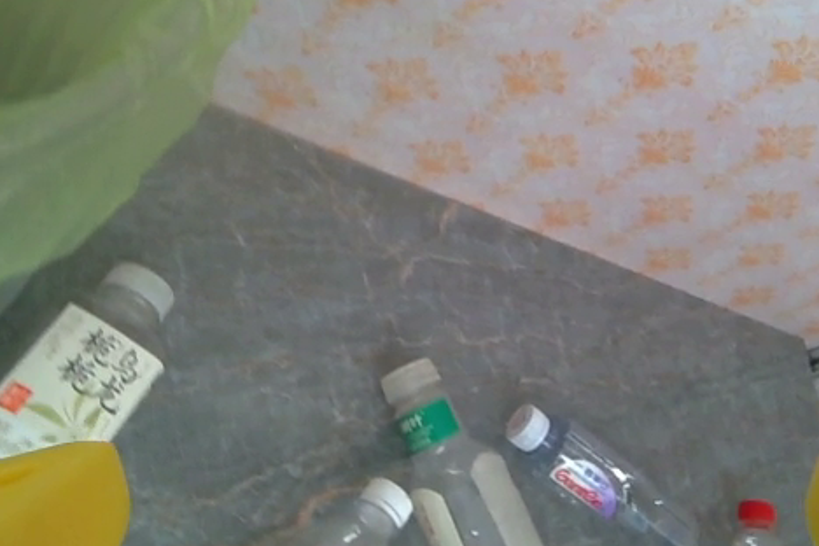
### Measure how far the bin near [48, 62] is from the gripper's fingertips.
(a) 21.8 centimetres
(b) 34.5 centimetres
b

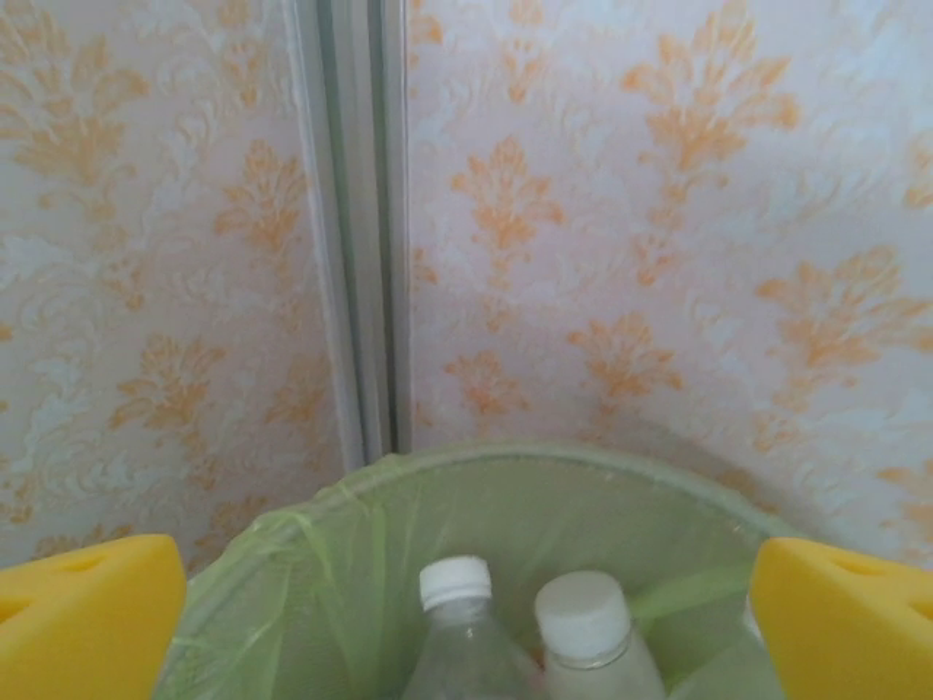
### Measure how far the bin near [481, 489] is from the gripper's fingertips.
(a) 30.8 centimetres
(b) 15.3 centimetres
b

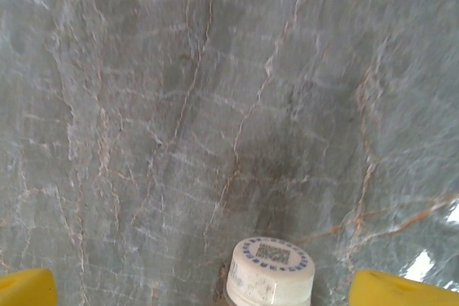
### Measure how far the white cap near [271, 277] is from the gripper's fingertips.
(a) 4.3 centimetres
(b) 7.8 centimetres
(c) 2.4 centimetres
c

